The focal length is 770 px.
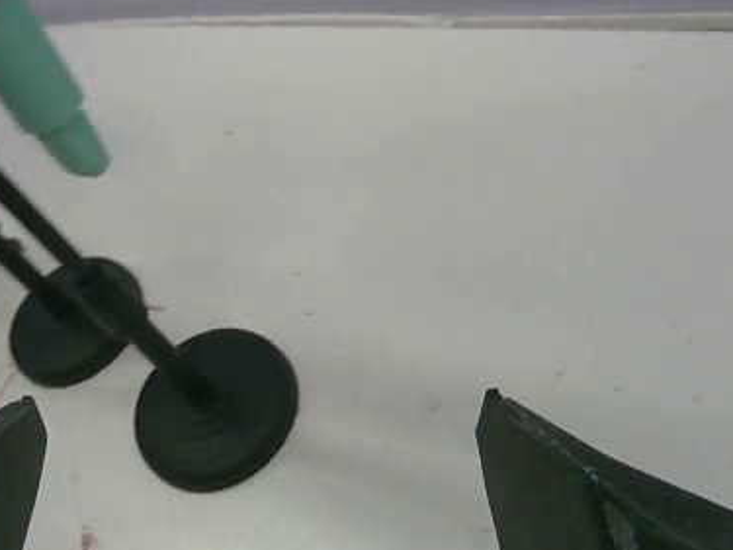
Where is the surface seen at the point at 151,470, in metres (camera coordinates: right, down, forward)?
(-0.135, 0.123, 0.466)

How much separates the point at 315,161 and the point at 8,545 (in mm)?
489

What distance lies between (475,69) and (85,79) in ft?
1.337

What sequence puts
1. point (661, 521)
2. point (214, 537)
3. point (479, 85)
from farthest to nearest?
1. point (479, 85)
2. point (214, 537)
3. point (661, 521)

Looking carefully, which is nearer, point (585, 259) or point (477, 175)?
point (585, 259)

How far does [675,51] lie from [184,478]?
0.430 m

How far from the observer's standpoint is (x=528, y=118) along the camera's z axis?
553 millimetres

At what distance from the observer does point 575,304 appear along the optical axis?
0.453m

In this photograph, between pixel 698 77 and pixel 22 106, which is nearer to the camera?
pixel 22 106

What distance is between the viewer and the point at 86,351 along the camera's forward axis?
52.5 cm

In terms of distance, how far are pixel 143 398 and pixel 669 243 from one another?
1.093 ft

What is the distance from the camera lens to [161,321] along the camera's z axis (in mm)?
539

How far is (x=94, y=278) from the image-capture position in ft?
1.196

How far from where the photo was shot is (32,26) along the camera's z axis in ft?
0.959

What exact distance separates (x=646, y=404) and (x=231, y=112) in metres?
0.416

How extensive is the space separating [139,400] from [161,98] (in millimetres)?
330

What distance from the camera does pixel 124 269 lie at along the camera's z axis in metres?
0.573

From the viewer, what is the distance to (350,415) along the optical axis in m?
0.450

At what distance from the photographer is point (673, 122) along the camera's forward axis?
514mm

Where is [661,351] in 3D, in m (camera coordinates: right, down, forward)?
(0.156, 0.041, 0.422)

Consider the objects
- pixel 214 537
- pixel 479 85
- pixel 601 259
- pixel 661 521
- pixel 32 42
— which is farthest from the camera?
pixel 479 85

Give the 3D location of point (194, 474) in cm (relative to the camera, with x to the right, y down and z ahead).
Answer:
(-10.2, 11.8, 44.2)

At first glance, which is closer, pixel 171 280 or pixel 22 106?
pixel 22 106
